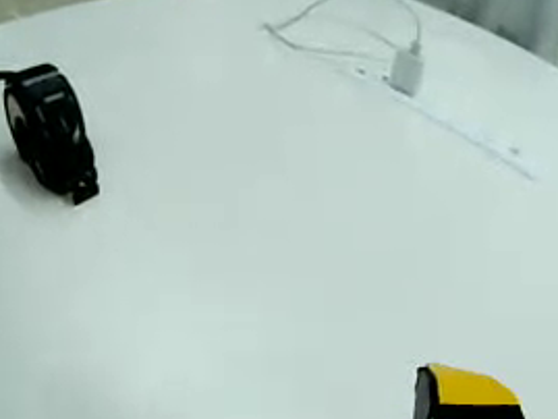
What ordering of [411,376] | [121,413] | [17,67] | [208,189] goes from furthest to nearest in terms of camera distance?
1. [17,67]
2. [208,189]
3. [411,376]
4. [121,413]

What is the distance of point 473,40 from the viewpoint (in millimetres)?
828

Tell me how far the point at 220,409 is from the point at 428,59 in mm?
630

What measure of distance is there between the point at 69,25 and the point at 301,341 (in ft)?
1.798

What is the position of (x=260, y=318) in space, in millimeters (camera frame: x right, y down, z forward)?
(-9, 67, 266)

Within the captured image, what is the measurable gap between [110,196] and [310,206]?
0.156 meters

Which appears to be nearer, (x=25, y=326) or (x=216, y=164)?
(x=25, y=326)

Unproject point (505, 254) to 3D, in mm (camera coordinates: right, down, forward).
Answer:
(203, 44, 352)

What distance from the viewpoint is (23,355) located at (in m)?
0.208

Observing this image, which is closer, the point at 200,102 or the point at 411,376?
the point at 411,376

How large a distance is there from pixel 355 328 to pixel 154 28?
1.662 ft

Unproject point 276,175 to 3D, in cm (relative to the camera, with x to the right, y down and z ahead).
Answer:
(-0.2, -2.9, 37.2)

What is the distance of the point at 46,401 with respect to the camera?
19.4 cm

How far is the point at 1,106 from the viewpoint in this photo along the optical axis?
1.221 ft

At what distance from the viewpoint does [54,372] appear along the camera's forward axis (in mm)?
207

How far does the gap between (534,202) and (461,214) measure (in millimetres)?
119

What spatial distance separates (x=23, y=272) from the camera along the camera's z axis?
247 mm

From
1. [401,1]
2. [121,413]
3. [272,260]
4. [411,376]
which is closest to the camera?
[121,413]

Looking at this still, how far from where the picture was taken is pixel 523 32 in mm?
945

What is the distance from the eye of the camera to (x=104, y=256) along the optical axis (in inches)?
10.80

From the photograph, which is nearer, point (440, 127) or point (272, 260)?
point (272, 260)

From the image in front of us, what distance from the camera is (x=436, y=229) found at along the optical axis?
36.0 centimetres

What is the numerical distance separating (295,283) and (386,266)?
0.242ft
